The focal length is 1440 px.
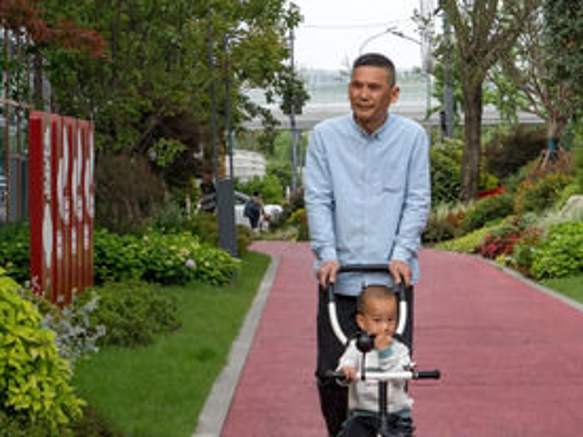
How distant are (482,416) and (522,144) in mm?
31734

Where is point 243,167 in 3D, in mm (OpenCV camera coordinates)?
(-2210, -2352, 66940)

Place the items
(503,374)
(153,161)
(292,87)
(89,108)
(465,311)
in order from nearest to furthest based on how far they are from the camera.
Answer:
(503,374) < (465,311) < (89,108) < (153,161) < (292,87)

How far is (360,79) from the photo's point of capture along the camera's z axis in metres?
6.48

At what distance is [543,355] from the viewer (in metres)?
12.6

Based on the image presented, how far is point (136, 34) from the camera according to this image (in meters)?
19.8

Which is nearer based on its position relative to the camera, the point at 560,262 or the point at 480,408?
the point at 480,408

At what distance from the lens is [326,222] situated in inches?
259

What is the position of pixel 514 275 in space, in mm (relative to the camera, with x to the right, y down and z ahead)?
(3406, 871, 22231)

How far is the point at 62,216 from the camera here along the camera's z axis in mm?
13117

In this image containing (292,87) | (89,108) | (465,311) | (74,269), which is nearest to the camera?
(74,269)

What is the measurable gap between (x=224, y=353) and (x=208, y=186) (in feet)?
57.6

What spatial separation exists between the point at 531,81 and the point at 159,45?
85.3ft

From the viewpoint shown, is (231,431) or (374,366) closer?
(374,366)

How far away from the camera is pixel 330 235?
6.57m

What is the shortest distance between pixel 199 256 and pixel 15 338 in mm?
11392

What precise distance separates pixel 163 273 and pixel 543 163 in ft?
62.5

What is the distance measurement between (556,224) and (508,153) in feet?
56.1

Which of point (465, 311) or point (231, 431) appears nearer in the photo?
point (231, 431)

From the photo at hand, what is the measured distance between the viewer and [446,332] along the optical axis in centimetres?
1439

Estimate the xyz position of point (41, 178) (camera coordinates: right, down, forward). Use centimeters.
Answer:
(-214, -34, 1231)

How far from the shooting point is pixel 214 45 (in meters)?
22.2

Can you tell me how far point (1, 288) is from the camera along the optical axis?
751cm
